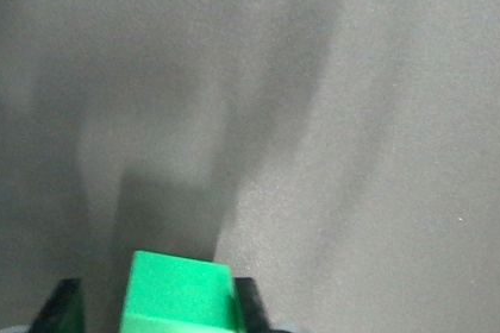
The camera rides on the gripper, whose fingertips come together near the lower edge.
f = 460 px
Compute the distance from the fingertips to the green cube at (173, 330). I need it in centimeters. Roughly is fine. Just the number.
2
